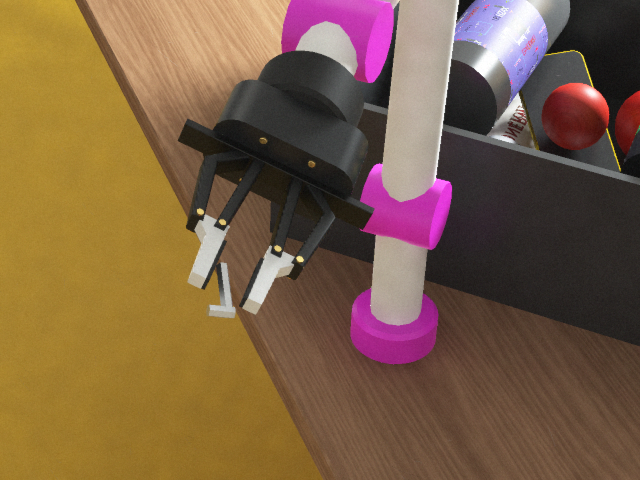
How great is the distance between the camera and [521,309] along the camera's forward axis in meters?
1.441

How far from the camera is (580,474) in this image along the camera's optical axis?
4.196ft

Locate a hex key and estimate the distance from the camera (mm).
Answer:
(225, 295), 921 mm

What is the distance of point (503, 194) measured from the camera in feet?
4.516

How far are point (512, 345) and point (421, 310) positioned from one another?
0.301 ft

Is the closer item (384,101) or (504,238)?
(504,238)

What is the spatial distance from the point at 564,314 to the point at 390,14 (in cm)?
42.4

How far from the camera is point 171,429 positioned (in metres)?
2.257

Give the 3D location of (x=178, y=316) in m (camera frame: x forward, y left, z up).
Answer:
(2.454, 0.223, -0.120)

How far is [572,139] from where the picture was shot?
4.912ft

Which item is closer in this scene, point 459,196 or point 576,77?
point 459,196

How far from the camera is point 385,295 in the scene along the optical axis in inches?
53.04

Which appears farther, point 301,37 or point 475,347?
point 475,347

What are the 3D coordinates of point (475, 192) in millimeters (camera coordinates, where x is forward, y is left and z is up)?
(1388, -138, 42)

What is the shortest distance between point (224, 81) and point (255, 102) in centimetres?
74.1

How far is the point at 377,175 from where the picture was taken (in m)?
1.296

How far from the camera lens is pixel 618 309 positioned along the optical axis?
4.576 feet

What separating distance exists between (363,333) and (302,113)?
15.62 inches
